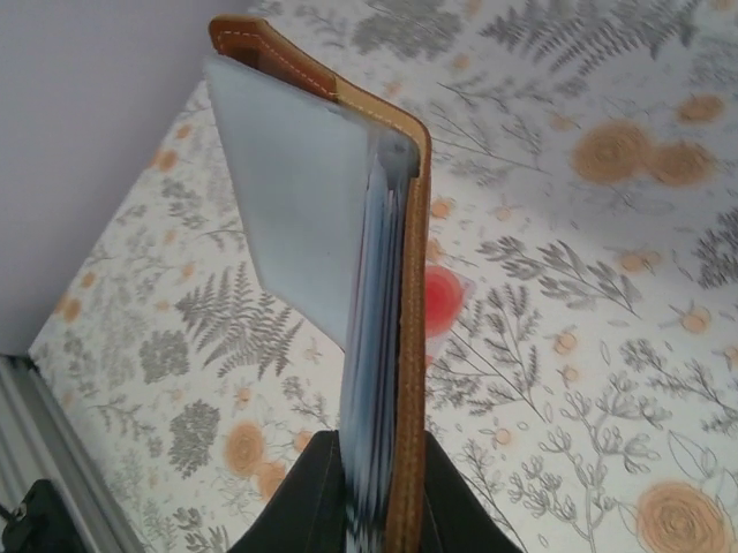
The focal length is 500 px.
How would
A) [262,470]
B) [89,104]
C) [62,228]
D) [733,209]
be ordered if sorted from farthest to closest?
[62,228] → [89,104] → [262,470] → [733,209]

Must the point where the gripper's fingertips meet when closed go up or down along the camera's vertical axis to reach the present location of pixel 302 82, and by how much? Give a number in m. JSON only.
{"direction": "up", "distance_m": 0.080}

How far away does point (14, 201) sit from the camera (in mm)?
543

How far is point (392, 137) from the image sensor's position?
0.094m

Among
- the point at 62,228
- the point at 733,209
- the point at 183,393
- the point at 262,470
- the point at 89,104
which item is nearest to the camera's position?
the point at 733,209

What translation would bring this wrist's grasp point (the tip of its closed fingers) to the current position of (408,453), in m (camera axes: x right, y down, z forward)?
(0.003, -0.010, -0.026)

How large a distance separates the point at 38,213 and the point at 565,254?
1.859 feet

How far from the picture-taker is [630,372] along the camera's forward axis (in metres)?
0.276

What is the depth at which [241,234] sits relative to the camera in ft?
1.536

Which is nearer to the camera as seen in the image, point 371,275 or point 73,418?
point 371,275

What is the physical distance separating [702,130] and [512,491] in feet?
0.806

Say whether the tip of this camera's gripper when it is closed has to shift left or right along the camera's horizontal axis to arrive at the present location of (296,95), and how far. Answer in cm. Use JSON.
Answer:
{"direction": "left", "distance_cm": 1.9}

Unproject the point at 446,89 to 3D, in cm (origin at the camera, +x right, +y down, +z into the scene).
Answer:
(6.4, -15.4, 40.7)

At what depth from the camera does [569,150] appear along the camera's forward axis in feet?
1.108

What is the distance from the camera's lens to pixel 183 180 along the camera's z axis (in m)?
0.543

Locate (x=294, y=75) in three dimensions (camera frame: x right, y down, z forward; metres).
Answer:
(-0.018, -0.048, 0.117)

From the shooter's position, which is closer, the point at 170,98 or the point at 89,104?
the point at 89,104

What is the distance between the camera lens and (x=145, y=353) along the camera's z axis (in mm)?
480

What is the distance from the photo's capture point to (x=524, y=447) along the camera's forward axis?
29.0 cm

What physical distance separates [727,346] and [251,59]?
27.2 cm

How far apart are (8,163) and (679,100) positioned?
0.619 m

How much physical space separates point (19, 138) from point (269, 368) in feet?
1.260

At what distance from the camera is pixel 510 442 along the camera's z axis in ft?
0.965

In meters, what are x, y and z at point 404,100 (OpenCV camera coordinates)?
(0.030, -0.151, 0.427)

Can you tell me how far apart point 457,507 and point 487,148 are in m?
0.340

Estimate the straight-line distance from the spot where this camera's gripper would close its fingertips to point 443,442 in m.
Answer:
0.234

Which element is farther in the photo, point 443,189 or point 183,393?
point 183,393
